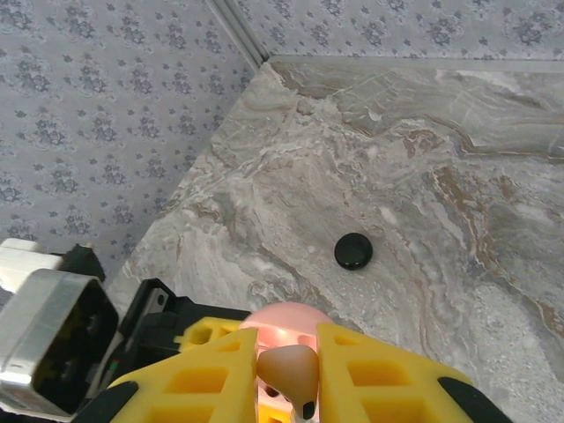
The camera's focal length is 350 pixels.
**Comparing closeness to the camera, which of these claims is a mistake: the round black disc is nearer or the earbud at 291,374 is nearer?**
the round black disc is nearer

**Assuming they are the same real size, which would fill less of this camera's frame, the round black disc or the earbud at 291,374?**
the round black disc

